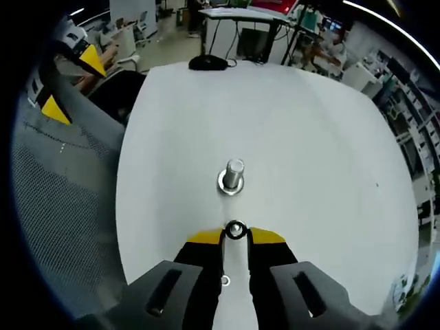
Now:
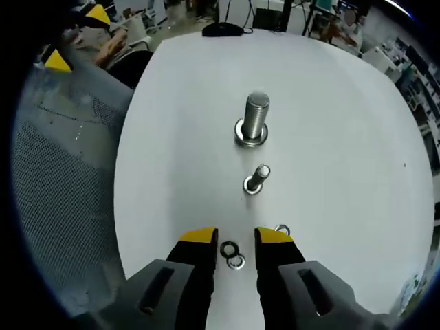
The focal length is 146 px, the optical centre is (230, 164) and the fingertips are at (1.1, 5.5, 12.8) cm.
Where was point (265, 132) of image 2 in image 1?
[242, 182]
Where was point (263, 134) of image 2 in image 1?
[241, 183]
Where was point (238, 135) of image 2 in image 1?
[219, 185]
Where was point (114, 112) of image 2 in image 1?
[108, 148]
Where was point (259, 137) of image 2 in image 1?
[237, 186]
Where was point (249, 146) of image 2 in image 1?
[229, 194]
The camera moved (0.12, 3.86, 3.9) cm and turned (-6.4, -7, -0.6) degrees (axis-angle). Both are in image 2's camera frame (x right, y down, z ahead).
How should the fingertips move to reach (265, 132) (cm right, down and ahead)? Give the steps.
Match in image 1: (242, 182)
Lens distortion: small
With the camera's turn undone = (242, 182) rotated by (6.4, 7, 0.6) degrees = (260, 166)
Parallax in y = 166 − 132 = 34 px
Pixels from centre = 166 − 164 = 2 px
Depth = (focal length × move down − pixels from centre × move ahead) ÷ parallax = (146 × 3.86 − 2 × 3.9) ÷ 34 = (563.56 − 7.8) ÷ 34 = 555.76 ÷ 34 = 16.3 cm
Right of the camera ≈ 4.0 cm
Down from the camera ≈ -3.8 cm
Offset = (right, down, depth) − fingertips = (4.0, -3.8, 16.3) − (1.1, 5.5, 12.8) = (2.9, -9.3, 3.5) cm
If I closed now, would that point be between the fingertips? no
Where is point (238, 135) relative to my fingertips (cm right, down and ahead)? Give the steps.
Match in image 1: (219, 185)
Lens distortion: small
With the camera's turn undone = (219, 185) rotated by (6.4, 7, 0.6) degrees = (237, 168)
Parallax in y = 168 − 135 = 33 px
Pixels from centre = 168 − 164 = 4 px
Depth = (focal length × move down − pixels from centre × move ahead) ÷ parallax = (146 × 3.86 − 4 × 3.9) ÷ 33 = (563.56 − 15.6) ÷ 33 = 547.96 ÷ 33 = 16.6 cm
Right of the camera = (x − centre x) × depth ÷ focal length = (238 − 230) × 16.6 ÷ 146 = 0.9 cm
Down from the camera = (y − centre y) × depth ÷ focal length = (135 − 164) × 16.6 ÷ 146 = -3.3 cm
Offset = (right, down, depth) − fingertips = (0.9, -3.3, 16.6) − (1.1, 5.5, 12.8) = (-0.2, -8.8, 3.8) cm
If I closed now, would that point be between the fingertips? no
